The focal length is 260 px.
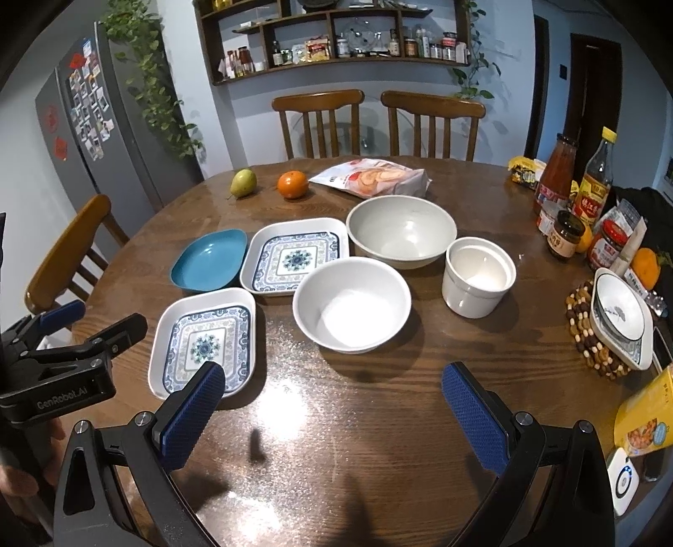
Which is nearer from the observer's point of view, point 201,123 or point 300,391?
point 300,391

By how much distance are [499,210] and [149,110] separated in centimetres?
145.7

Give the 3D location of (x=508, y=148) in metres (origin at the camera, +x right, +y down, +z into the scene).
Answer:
(1.017, -0.815, 1.104)

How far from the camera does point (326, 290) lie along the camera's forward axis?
293 mm

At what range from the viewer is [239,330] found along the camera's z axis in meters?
0.291

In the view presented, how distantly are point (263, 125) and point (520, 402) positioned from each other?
5.212 feet

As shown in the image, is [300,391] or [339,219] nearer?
[300,391]

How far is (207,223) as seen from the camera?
0.473 meters

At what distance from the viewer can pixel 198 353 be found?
27.5 centimetres

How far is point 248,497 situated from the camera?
0.553 feet

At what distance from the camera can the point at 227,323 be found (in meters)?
0.300

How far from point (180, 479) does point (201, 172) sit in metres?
1.593

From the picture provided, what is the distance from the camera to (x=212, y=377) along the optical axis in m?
0.098

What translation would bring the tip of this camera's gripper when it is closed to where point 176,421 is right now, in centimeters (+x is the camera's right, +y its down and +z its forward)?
(-5.4, 0.8, -6.2)

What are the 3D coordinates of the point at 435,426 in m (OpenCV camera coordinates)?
(0.092, 0.127, 0.200)

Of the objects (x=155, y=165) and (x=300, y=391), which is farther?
(x=155, y=165)

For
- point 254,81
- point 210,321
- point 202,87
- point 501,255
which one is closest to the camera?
point 501,255

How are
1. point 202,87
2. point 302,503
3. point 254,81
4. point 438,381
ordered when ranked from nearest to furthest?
1. point 302,503
2. point 438,381
3. point 202,87
4. point 254,81

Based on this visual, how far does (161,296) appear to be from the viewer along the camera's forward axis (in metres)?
0.349

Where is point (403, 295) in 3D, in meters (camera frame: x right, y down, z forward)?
(0.068, 0.007, 0.250)

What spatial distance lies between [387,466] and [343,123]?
143.8 centimetres

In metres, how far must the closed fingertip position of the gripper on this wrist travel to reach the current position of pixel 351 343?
0.139

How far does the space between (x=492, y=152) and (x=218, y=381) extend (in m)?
1.650

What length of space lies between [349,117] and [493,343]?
4.358 ft

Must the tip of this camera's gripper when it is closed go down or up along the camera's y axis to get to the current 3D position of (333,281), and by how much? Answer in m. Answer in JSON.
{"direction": "up", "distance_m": 0.044}

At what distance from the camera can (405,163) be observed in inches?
22.01

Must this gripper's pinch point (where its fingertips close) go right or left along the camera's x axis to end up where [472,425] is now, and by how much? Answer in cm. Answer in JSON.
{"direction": "right", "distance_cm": 5.1}
